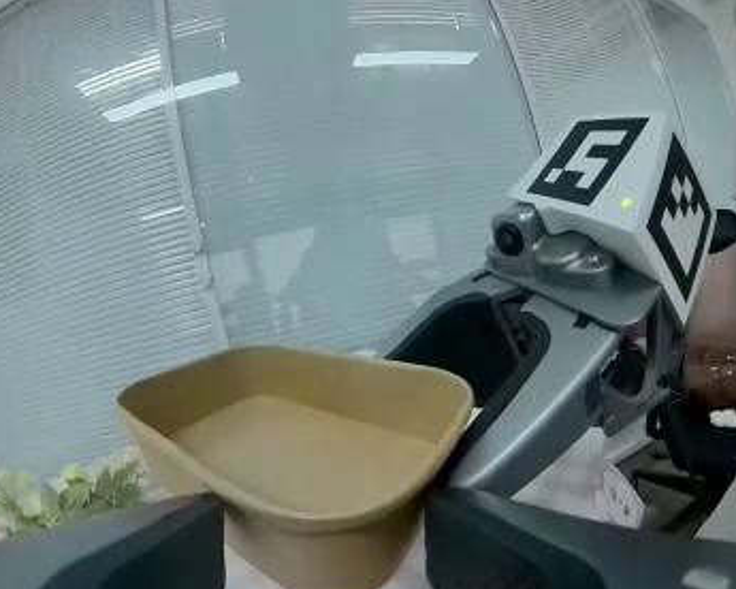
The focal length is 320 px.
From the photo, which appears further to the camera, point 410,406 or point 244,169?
point 244,169

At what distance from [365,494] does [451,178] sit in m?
0.976

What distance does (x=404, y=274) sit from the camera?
932mm

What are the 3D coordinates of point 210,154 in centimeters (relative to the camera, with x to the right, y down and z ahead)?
(-41.6, -39.0, 78.7)

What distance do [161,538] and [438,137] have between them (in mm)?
1059

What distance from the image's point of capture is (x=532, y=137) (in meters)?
1.009

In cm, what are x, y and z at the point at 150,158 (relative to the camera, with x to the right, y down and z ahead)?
(-58.3, -39.1, 74.8)

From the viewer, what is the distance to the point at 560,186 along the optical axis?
0.154 metres

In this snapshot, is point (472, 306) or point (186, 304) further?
point (186, 304)

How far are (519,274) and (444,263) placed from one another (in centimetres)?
80.3

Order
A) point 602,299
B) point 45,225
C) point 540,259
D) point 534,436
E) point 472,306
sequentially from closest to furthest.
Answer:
point 534,436 < point 602,299 < point 540,259 < point 472,306 < point 45,225

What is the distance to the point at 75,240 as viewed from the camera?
2.312 ft

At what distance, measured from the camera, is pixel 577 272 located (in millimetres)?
134

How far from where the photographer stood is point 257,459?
4.68 inches

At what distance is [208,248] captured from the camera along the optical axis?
798 millimetres

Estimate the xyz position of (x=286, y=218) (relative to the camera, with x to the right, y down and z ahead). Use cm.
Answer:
(-21.5, -20.7, 84.6)

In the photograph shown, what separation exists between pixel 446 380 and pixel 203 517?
105 mm

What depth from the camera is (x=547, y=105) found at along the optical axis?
1.027m

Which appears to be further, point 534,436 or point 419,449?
point 419,449

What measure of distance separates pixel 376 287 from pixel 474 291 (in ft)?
2.370

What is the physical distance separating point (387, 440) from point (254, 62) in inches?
41.02

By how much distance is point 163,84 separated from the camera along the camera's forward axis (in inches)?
29.07

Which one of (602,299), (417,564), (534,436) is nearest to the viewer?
(534,436)
